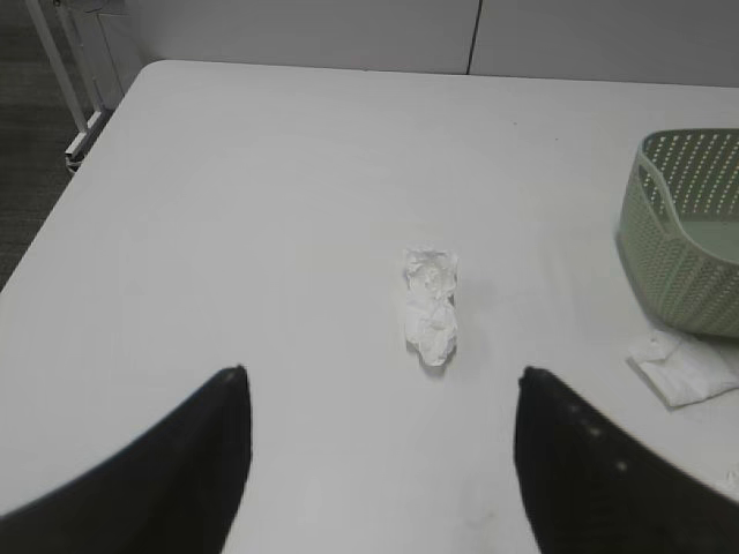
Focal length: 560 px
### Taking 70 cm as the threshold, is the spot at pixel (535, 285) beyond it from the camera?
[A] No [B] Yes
A

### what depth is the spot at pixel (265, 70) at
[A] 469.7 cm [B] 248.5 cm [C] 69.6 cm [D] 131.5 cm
C

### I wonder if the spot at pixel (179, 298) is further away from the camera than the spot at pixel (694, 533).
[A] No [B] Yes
B

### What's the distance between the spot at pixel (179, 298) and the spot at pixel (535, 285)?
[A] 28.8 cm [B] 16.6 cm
A

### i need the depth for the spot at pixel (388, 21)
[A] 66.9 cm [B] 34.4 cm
A

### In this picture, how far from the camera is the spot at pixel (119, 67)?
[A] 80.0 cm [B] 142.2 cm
B

